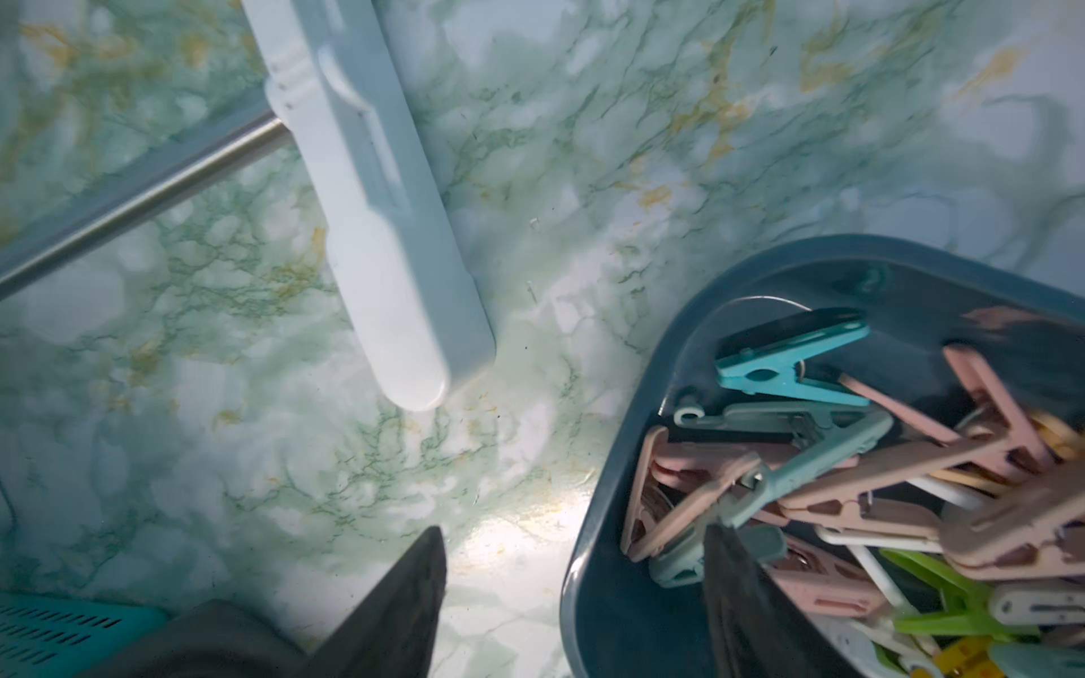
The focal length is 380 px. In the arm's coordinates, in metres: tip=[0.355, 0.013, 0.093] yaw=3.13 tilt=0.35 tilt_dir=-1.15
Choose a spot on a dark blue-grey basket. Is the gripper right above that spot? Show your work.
Dark blue-grey basket: at (916, 287)
Going straight down, the gripper lands at: (592, 421)
Gap right in the picture ≈ 0.100 m
Gap up in the picture ≈ 0.060 m
Picture right, in the arm's axes = (cos(yaw), sin(yaw)) = (cos(3.13), sin(3.13)) = (-1.000, 0.012)
Picture up, in the arm's axes = (-sin(yaw), cos(yaw)) = (-0.012, -1.000)
Move = gap right × picture right + gap up × picture up = 0.100 × (-1.000, 0.012) + 0.060 × (-0.012, -1.000) = (-0.101, -0.059) m
New position = tip + move = (0.355, 0.013) + (-0.101, -0.059) = (0.254, -0.046) m
Distance to move = √((-0.101)² + (-0.059)²) = 0.117 m
Lined up (within 0.02 m)? 0.117 ≥ 0.02, so no
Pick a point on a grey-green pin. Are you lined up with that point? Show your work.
Grey-green pin: at (810, 464)
Going straight down, the gripper lands at: (592, 421)
Gap right in the picture ≈ 0.080 m
Gap up in the picture ≈ 0.002 m
Picture right, in the arm's axes = (cos(yaw), sin(yaw)) = (cos(3.13), sin(3.13)) = (-1.000, 0.012)
Picture up, in the arm's axes = (-sin(yaw), cos(yaw)) = (-0.012, -1.000)
Move = gap right × picture right + gap up × picture up = 0.080 × (-1.000, 0.012) + 0.002 × (-0.012, -1.000) = (-0.080, -0.001) m
New position = tip + move = (0.355, 0.013) + (-0.080, -0.001) = (0.275, 0.012) m
Distance to move = √((-0.080)² + (-0.001)²) = 0.080 m
Lined up (within 0.02 m)? 0.080 ≥ 0.02, so no
